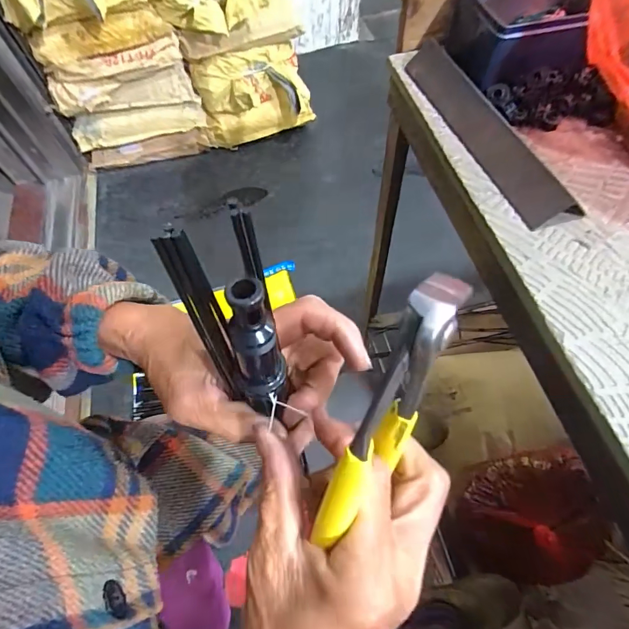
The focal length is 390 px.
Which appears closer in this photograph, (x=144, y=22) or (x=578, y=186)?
(x=578, y=186)

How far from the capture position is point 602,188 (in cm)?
34.0

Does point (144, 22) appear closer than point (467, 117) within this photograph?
No

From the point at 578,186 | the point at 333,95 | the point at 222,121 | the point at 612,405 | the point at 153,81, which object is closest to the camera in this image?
the point at 612,405

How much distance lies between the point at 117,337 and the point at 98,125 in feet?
4.862

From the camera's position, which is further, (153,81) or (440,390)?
(153,81)

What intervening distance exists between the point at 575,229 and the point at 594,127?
136mm

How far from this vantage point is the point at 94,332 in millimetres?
229

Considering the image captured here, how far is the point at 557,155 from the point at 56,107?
1.557m

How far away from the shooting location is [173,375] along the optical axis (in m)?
0.198

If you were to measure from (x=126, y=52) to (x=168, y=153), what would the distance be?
1.243 ft

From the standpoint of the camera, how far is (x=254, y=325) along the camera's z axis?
14.0 cm

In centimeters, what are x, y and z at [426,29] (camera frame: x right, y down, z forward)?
(12.4, -31.7, 43.2)

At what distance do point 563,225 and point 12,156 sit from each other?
6.089 ft

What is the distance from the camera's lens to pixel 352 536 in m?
0.143

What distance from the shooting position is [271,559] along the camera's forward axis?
0.504 ft

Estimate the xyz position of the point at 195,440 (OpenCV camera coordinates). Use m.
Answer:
(-0.114, 0.120, 0.370)

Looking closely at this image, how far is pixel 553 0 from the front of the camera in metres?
0.431

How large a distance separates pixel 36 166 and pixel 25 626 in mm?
1813

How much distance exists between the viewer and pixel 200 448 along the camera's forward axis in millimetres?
369

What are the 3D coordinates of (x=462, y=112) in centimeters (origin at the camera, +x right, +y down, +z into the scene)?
(14.0, -19.0, 36.7)

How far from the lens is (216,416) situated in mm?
192

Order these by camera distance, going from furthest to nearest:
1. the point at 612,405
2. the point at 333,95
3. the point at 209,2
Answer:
the point at 333,95, the point at 209,2, the point at 612,405
